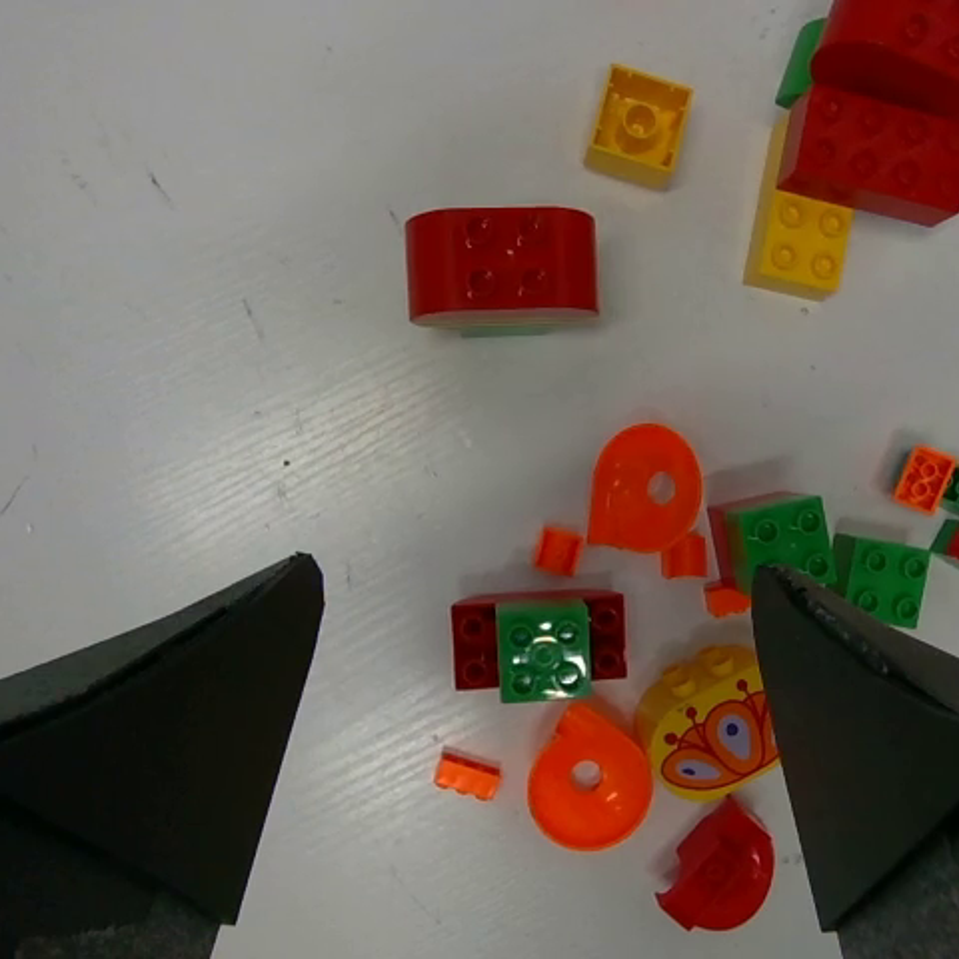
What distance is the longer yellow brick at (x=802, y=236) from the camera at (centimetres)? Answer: 29.2 centimetres
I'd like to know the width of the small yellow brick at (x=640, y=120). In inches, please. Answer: 1.3 inches
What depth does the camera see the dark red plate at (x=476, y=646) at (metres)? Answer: 0.281 metres
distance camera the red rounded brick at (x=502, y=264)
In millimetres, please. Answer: 242 millimetres
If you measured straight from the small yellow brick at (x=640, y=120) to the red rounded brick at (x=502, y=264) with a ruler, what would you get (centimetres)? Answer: 9.5 centimetres
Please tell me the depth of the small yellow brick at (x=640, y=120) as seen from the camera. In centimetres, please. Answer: 29.0 centimetres
